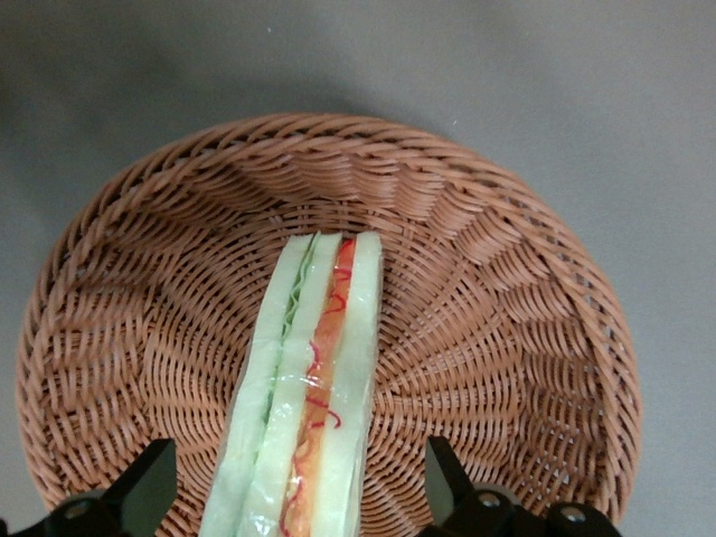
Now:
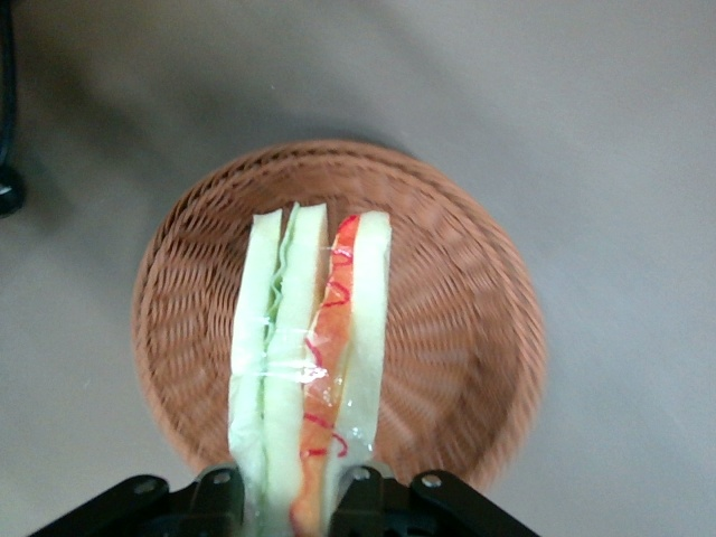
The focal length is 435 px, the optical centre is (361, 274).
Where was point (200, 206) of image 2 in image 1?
[142, 197]
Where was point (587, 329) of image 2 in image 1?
[662, 409]
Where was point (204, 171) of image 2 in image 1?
[154, 143]
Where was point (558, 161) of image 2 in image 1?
[661, 186]
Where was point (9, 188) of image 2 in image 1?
out of view
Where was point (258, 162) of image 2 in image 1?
[243, 139]
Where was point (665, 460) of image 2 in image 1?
out of view
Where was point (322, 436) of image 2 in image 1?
moved
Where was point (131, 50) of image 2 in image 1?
out of view
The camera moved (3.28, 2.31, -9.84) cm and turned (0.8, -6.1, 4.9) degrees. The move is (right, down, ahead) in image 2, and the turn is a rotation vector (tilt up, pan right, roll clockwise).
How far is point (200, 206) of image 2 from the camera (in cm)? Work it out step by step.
Same point in image 1: (142, 197)
Lens distortion: small
With the camera's turn undone = (142, 197) rotated by (-0.8, 6.1, -4.9) degrees = (192, 223)
Disparity in y = 223 - 206 = 17 px
Pixels from centre = 223 - 274 = -51 px
Depth = (focal length * move down - pixels from centre * move ahead) / disparity = (435 * 2.31 - (-51) * (-9.84)) / 17 = (1004.85 - 501.84) / 17 = 503.01 / 17 = 29.6 cm
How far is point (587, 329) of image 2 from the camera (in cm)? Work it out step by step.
Same point in image 1: (662, 409)
Lens distortion: small
With the camera's turn undone = (662, 409) rotated by (-0.8, 6.1, -4.9) degrees = (750, 397)
Disparity in x = 750 - 587 = 163 px
Pixels from centre = 750 - 361 = 389 px
Depth = (focal length * move right - pixels from centre * move ahead) / disparity = (435 * 3.28 - 389 * (-9.84)) / 163 = (1426.8 - (-3827.76)) / 163 = 5254.56 / 163 = 32.2 cm
